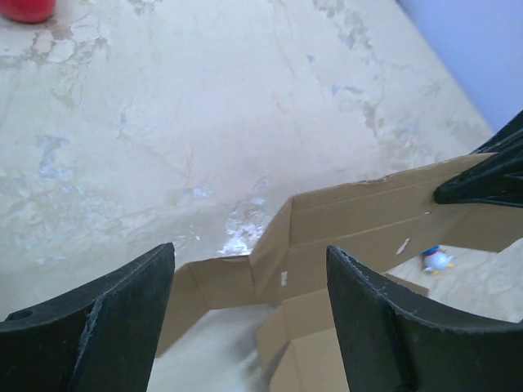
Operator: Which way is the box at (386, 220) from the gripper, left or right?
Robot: Right
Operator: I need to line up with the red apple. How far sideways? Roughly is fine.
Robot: Left 28 centimetres
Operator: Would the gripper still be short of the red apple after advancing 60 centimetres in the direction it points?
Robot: Nope
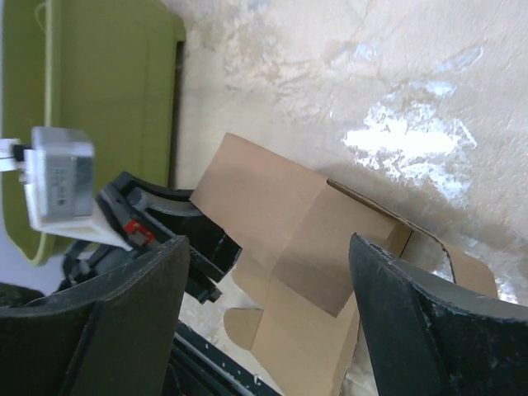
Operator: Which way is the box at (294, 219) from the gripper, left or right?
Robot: Right
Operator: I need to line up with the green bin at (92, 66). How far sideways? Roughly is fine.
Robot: Left 19 centimetres
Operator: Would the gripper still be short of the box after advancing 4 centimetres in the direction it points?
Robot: Nope
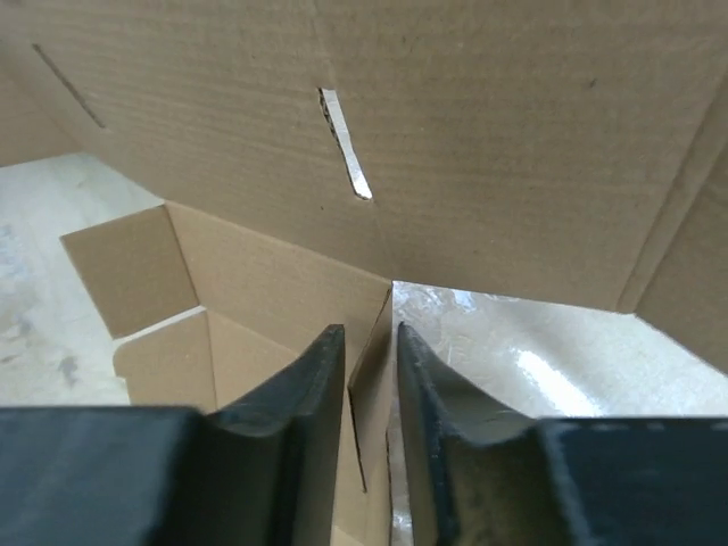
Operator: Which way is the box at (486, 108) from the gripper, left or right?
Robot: Right
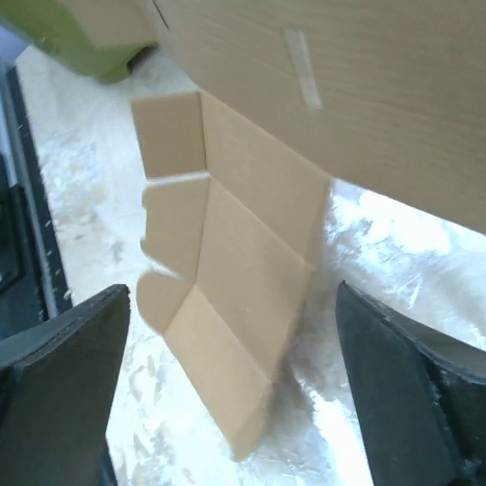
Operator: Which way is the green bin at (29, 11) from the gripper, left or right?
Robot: Left
